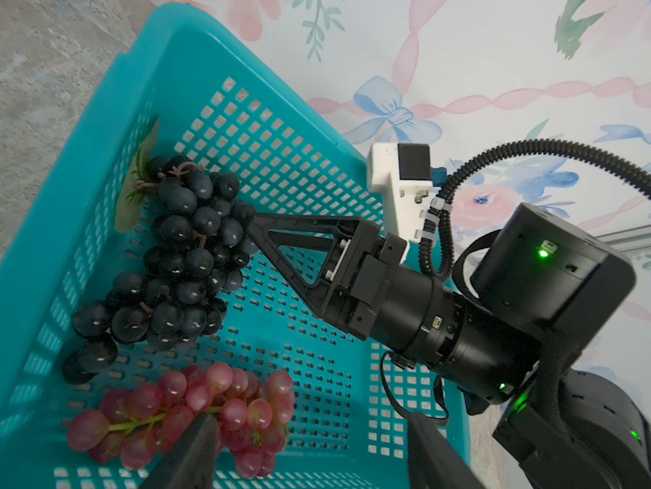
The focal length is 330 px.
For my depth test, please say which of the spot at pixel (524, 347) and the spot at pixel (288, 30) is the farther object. The spot at pixel (288, 30)
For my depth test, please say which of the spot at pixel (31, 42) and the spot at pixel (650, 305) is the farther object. The spot at pixel (650, 305)
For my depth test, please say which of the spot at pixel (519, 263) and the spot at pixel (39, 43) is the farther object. The spot at pixel (39, 43)
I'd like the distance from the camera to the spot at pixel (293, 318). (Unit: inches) 12.6 inches
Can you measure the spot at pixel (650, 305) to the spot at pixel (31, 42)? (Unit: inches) 35.3 inches
